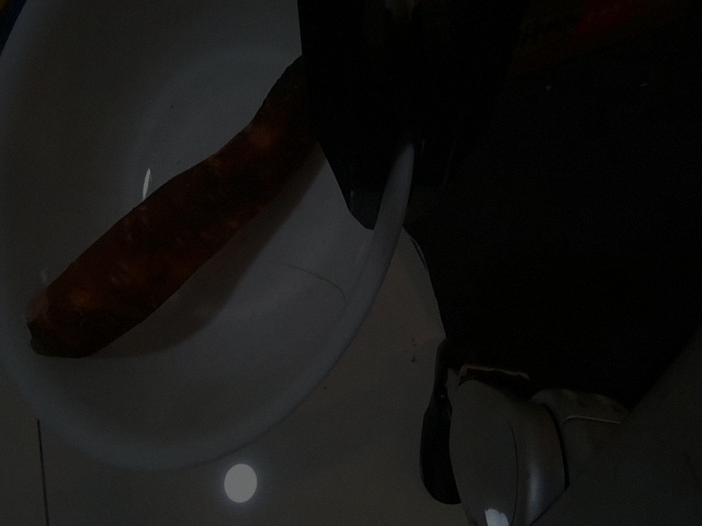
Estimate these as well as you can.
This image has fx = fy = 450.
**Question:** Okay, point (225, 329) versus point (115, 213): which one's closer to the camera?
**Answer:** point (225, 329)

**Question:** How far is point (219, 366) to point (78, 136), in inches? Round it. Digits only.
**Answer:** 4

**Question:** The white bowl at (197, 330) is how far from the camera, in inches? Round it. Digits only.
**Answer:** 6

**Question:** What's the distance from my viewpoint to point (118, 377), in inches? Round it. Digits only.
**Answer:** 5

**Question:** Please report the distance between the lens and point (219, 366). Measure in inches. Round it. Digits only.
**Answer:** 5

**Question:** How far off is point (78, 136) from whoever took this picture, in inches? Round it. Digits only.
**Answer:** 6

